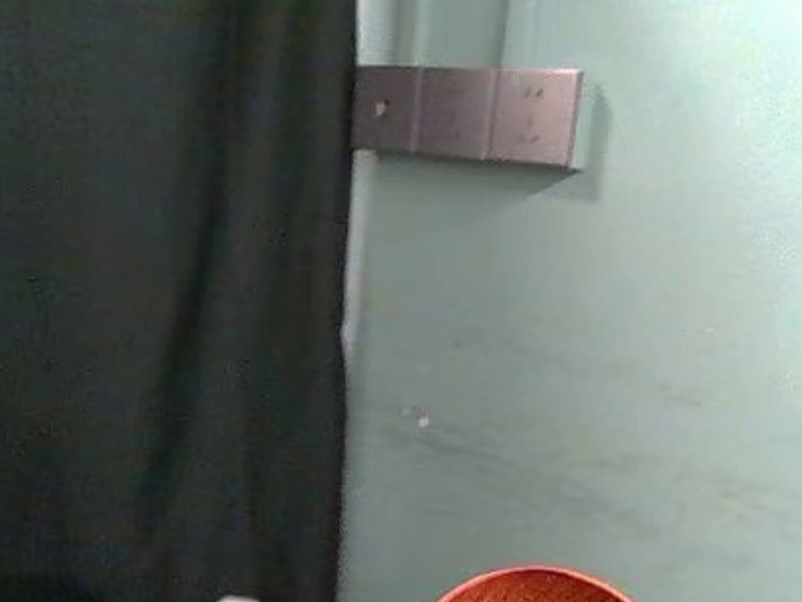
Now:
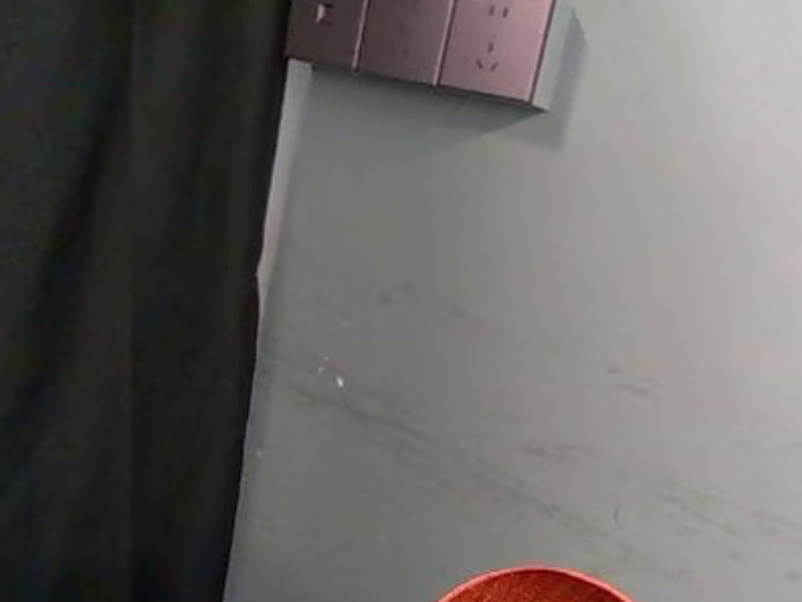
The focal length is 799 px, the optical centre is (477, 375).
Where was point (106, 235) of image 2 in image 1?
[217, 315]
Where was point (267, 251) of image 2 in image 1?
[350, 315]
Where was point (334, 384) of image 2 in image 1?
[418, 424]
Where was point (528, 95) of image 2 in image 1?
[565, 160]
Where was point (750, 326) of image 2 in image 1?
[778, 336]
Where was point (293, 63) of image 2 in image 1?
[359, 152]
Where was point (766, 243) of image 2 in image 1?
[784, 264]
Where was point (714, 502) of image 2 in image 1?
[765, 492]
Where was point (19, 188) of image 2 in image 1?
[148, 285]
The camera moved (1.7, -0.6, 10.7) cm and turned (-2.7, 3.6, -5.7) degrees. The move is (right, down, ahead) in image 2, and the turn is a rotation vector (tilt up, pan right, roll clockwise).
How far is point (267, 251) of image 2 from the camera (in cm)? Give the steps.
In image 1: (350, 315)
Lens distortion: small
Corrected for the turn = (350, 315) rotated by (2.7, -3.6, 5.7) degrees = (306, 261)
Parallax in x = 306 − 267 = 39 px
Pixels from centre = 306 − 477 = -171 px
Depth = (focal length × move right − pixels from centre × move ahead) ÷ parallax = (799 × 1.7 − (-171) × 10.7) ÷ 39 = (1358.3 − (-1829.7)) ÷ 39 = 3188 ÷ 39 = 81.7 cm
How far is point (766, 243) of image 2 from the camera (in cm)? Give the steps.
In image 1: (784, 264)
Lens distortion: small
Corrected for the turn = (784, 264) rotated by (2.7, -3.6, 5.7) degrees = (741, 257)
Parallax in x = 741 − 766 = -25 px
Pixels from centre = 741 − 477 = 264 px
Depth = (focal length × move right − pixels from centre × move ahead) ÷ parallax = (799 × 1.7 − 264 × 10.7) ÷ (-25) = (1358.3 − 2824.8) ÷ (-25) = -1466.5 ÷ (-25) = 58.7 cm
